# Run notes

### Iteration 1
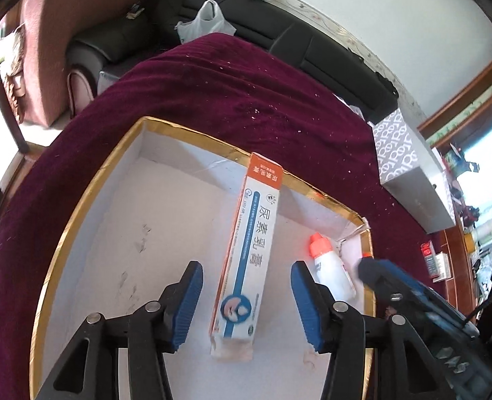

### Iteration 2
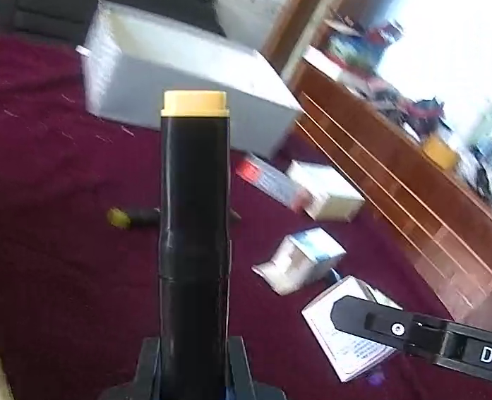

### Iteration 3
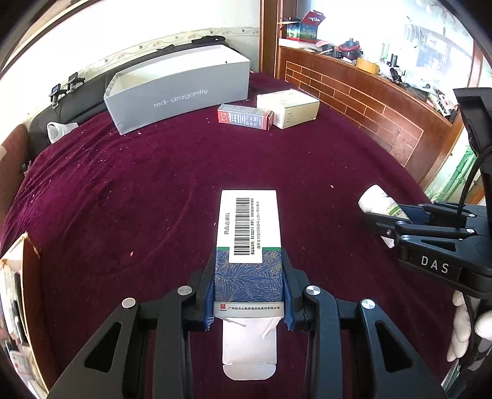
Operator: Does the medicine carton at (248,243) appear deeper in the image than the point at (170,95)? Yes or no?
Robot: no
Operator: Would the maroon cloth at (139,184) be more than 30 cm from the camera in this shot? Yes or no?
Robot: no
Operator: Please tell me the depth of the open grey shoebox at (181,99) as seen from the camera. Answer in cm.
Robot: 30.5 cm from the camera.
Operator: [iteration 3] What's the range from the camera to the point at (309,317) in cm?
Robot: Somewhere near 6.5 cm.
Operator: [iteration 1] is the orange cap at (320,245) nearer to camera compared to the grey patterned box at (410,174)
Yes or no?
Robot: yes
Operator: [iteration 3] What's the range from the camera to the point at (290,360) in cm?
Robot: About 11.0 cm.
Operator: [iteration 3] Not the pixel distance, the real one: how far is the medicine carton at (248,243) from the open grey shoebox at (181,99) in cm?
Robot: roughly 33.4 cm
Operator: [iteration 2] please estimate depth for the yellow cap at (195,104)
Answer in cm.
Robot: It's 8.6 cm away.
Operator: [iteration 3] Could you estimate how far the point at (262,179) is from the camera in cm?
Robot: It's about 22.7 cm away.
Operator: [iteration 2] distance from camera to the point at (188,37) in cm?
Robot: About 67.4 cm from the camera.
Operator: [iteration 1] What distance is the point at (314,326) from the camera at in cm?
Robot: The depth is 6.8 cm.
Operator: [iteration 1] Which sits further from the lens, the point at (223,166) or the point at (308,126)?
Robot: The farther one is the point at (308,126).
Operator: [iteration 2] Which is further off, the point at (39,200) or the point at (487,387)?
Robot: I'd go with the point at (487,387).
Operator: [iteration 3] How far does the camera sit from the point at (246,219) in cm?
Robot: Maybe 10.6 cm.
